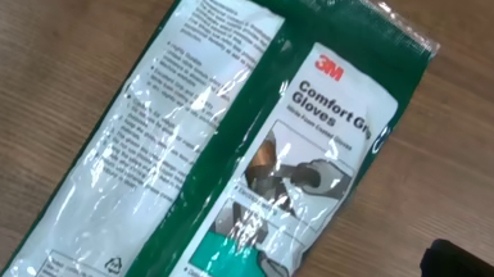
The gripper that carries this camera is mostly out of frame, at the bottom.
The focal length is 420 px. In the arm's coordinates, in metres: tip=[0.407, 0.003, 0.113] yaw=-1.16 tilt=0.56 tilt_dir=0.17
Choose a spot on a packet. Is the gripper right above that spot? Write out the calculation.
Packet: at (241, 157)
Going straight down, the gripper lands at: (169, 207)
Error right in the image ≈ 0.037 m
Error up in the image ≈ 0.025 m
Image right, in the arm's axes = (cos(yaw), sin(yaw)) = (cos(-1.16), sin(-1.16)) = (0.399, -0.917)
Image up, in the arm's axes = (-sin(yaw), cos(yaw)) = (0.917, 0.399)
Move = error right · image right + error up · image up = 0.037 · (0.399, -0.917) + 0.025 · (0.917, 0.399) = (0.038, -0.024) m
Goal = tip + move = (0.407, 0.003) + (0.038, -0.024) = (0.445, -0.021) m
Length of the move = √(0.038² + (-0.024)²) = 0.045 m
Lined up (within 0.02 m)? 0.045 ≥ 0.02, so no
